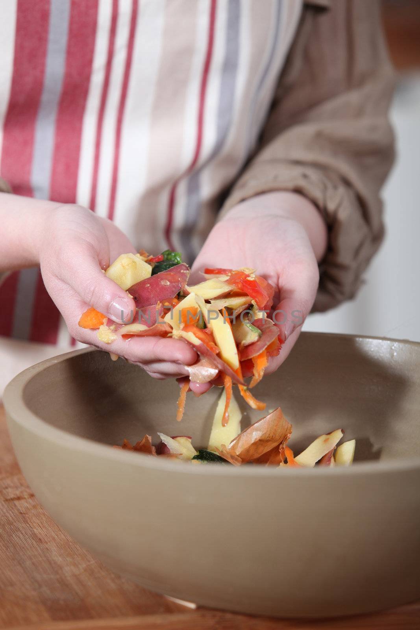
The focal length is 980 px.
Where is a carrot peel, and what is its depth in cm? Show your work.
Pixel: (228, 399)
Edge pixels: (224, 426), (226, 374)
Size in pixels = √((226 - 224)² + (426 - 374)²) = 52 px
Real size ≈ 3.1 cm
Distance = focal length × real size / size in pixels = 980 × 3.1 / 52 = 58.4 cm
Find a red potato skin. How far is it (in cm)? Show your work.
Pixel: (215, 361)
Edge pixels: (184, 339), (244, 384)
Size in pixels = √((244 - 184)² + (384 - 339)²) = 75 px
Real size ≈ 4.4 cm
Distance = focal length × real size / size in pixels = 980 × 4.4 / 75 = 57.5 cm
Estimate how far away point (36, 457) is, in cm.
48.8
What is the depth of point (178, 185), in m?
0.872
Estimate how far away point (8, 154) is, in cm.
80.9
